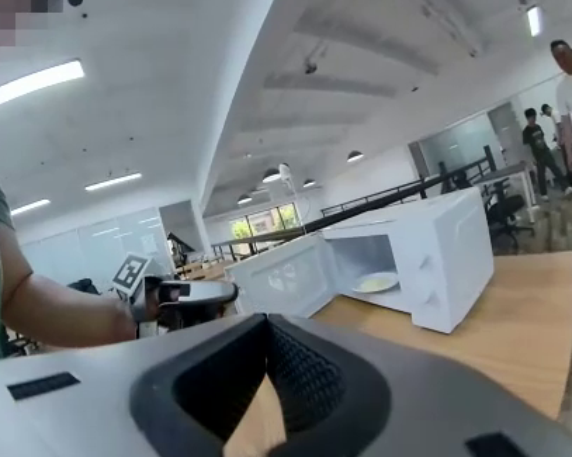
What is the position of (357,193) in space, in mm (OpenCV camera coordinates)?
(2175, -1047, 6259)

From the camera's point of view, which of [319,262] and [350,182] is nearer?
[319,262]

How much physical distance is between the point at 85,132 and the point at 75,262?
10.239 feet

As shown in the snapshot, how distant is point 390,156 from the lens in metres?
5.901

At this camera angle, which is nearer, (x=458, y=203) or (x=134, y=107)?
(x=458, y=203)

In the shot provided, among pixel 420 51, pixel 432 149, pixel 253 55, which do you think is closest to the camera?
pixel 253 55

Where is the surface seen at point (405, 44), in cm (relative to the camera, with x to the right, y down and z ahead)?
(231.5, -339.1, 292.6)

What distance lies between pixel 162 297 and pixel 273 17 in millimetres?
1344

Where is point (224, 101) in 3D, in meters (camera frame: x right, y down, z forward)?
(-0.565, -1.177, 1.736)

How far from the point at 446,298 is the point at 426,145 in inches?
260.74

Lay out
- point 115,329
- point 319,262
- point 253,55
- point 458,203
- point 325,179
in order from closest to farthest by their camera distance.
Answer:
point 115,329 → point 458,203 → point 319,262 → point 253,55 → point 325,179

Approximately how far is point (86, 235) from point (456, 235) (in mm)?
6289

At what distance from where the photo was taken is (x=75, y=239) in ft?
12.501

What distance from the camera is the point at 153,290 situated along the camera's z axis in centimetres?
25.5

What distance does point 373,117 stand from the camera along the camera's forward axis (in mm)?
6328

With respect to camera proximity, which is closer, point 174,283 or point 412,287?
point 174,283

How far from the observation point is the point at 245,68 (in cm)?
118.1

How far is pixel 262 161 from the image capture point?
590.3 cm

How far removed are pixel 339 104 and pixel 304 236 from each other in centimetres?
542.6

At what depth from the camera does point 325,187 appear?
6.759 metres

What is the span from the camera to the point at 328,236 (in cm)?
70.4

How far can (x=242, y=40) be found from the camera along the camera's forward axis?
111.5 centimetres

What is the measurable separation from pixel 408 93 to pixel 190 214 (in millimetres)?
6859
